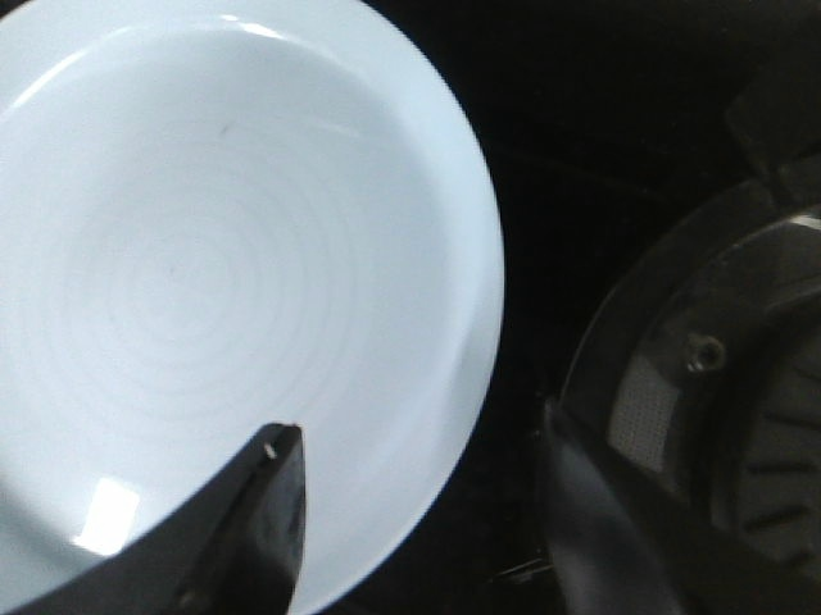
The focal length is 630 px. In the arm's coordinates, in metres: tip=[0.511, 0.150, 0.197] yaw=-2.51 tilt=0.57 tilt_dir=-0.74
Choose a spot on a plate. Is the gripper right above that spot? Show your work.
Plate: at (252, 237)
Spot straight below the gripper: (443, 452)
Gap right in the image: about -0.057 m
Gap up in the image: about 0.063 m
Image right, in the arm's axes = (cos(yaw), sin(yaw)) = (cos(-2.51), sin(-2.51)) = (-0.807, -0.590)
Image up, in the arm's axes = (-sin(yaw), cos(yaw)) = (0.590, -0.807)
Move = gap right * image right + gap up * image up = -0.057 * (-0.807, -0.590) + 0.063 * (0.590, -0.807) = (0.083, -0.017) m
Goal = tip + move = (0.511, 0.150) + (0.083, -0.017) = (0.594, 0.133) m
Distance to move = sqrt(0.083^2 + (-0.017)^2) = 0.085 m
Lined up (within 0.02 m)? 0.085 >= 0.02, so no
